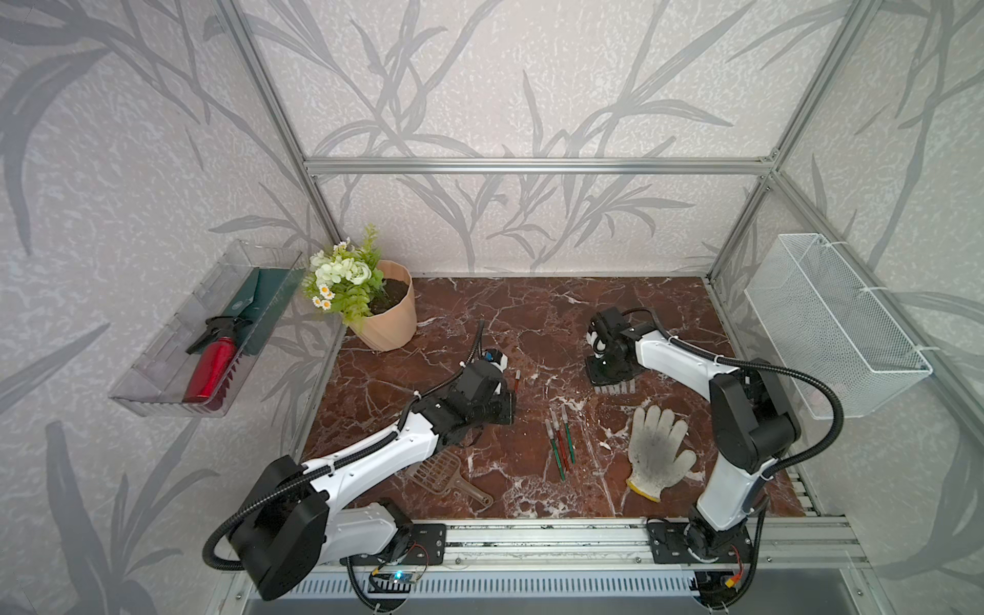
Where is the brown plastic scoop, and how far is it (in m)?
(439, 472), 0.844 m
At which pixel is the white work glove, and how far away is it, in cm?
(656, 464), 84.9 cm
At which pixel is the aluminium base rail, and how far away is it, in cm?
(616, 545), 76.2 cm
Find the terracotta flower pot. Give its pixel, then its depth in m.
(392, 322), 0.916 m
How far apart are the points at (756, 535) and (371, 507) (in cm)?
73.2
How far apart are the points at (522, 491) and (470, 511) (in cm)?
11.6
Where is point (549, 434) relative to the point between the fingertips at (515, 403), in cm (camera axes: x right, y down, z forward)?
8.1, 8.7, 5.7
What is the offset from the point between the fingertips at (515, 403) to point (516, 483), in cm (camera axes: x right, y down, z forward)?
0.3, 17.3, -0.8
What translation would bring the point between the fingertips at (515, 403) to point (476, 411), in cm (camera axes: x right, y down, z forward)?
-6.8, -2.6, -16.3
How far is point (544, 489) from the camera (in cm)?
82.1
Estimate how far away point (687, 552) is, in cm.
73.8
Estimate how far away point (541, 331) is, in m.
1.095
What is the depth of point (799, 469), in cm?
89.4
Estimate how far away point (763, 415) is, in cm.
51.3
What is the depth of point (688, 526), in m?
0.684
